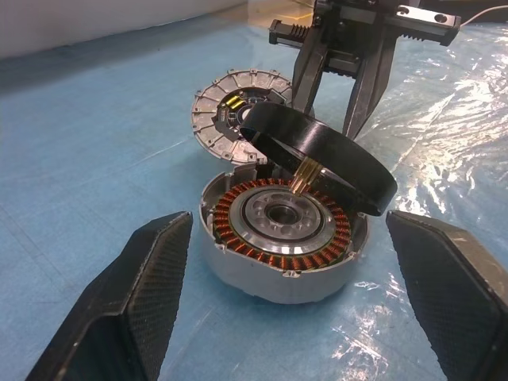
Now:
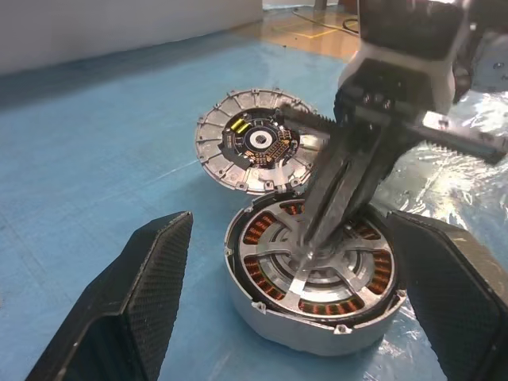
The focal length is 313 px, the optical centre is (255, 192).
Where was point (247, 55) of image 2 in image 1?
[232, 39]
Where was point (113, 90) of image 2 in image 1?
[99, 76]
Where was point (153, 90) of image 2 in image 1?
[139, 75]
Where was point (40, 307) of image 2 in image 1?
[34, 279]
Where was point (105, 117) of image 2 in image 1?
[92, 103]
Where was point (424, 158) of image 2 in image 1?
[399, 135]
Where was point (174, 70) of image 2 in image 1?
[159, 54]
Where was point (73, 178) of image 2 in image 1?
[61, 162]
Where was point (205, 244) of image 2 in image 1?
hidden
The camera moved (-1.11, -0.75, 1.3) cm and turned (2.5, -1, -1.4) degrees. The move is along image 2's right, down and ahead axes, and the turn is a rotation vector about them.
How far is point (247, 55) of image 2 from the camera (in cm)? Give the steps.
Same point in image 1: (232, 39)
Lens distortion: small
Corrected for the turn = (232, 39) rotated by (-2.5, 1, 1.4) degrees = (241, 55)
Parallax in x = 241 − 247 = -6 px, too small to triangulate
Depth ≈ 58.9 cm
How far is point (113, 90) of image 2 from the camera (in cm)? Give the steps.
Same point in image 1: (99, 76)
Lens distortion: small
Corrected for the turn = (99, 76) rotated by (-2.5, 1, 1.4) degrees = (111, 89)
Parallax in x = 111 − 113 = -2 px, too small to triangulate
Depth ≈ 45.3 cm
